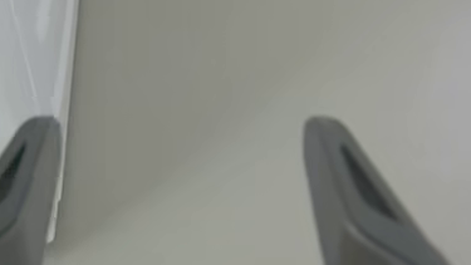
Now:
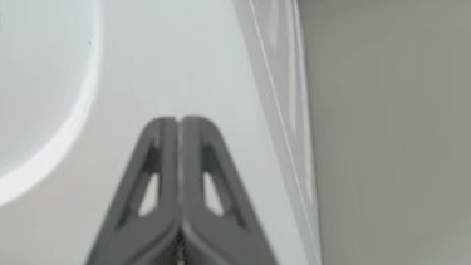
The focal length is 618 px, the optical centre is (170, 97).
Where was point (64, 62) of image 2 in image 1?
out of view
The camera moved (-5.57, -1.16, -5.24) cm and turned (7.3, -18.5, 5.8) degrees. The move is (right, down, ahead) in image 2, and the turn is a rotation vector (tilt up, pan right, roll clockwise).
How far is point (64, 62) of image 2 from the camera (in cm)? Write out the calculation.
Match in image 1: out of view, so can't triangulate
Estimated depth ≈ 40.1 cm
